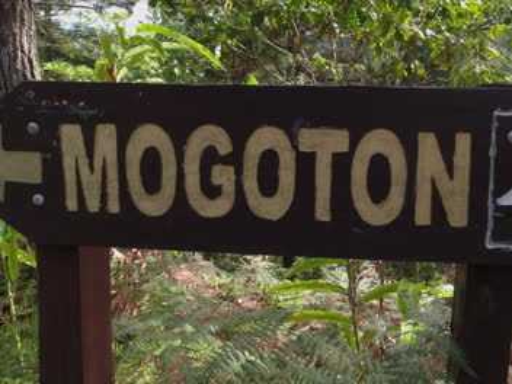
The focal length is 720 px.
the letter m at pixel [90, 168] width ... 0.072 metres
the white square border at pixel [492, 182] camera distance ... 0.913 metres
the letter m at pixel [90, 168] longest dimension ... 0.122 metres
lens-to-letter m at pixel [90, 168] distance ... 0.969 metres
